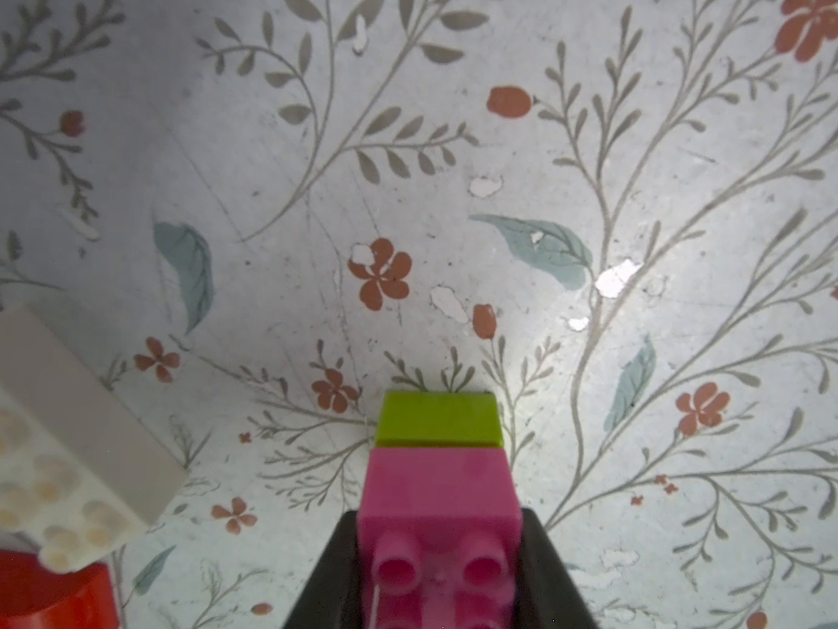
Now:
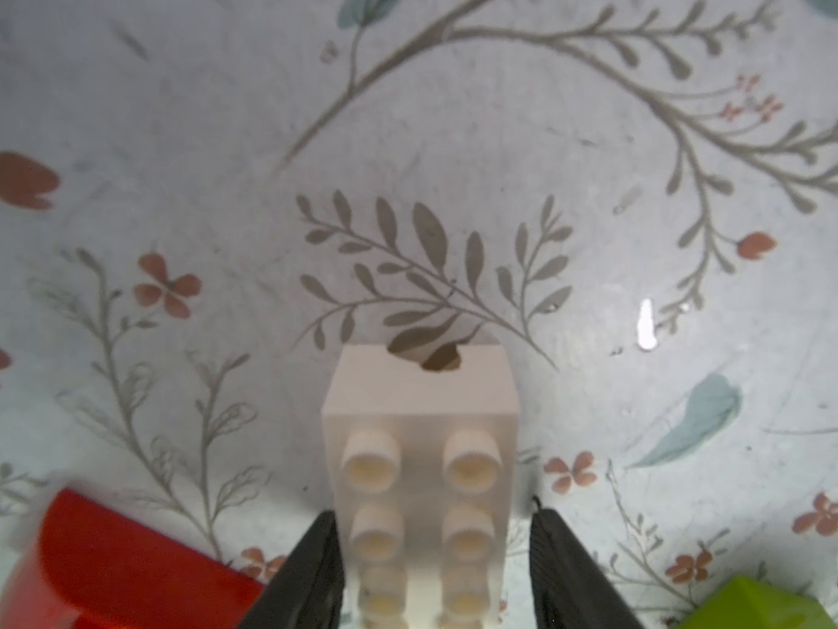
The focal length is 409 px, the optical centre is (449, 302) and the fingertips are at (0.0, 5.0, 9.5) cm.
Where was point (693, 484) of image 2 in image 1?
[246, 317]
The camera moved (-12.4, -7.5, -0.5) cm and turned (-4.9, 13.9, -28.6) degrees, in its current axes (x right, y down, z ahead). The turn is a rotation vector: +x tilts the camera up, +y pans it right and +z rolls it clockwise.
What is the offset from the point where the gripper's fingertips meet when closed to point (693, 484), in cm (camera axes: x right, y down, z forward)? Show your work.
Match in image 1: (246, 317)
Lens distortion: small
With the camera's turn undone = (246, 317) rotated by (4.9, -13.9, 28.6) degrees = (135, 138)
Shift in x = 135 - 693 = -558 px
Pixels from centre = 135 - 449 = -314 px
Depth = (focal length × move right - pixels from centre × move ahead) / shift = (409 × (-12.4) - (-314) × (-0.5)) / (-558) = (-5071.6 - 157) / (-558) = -5228.6 / (-558) = 9.4 cm
Right of the camera ≈ 5.6 cm
Down from the camera ≈ 3.9 cm
From the fingertips = (right, down, depth) - fingertips = (5.6, 3.9, 9.4) - (0.0, 5.0, 9.5) = (5.6, -1.1, -0.1) cm
Would the fingertips close on that exact spot? no
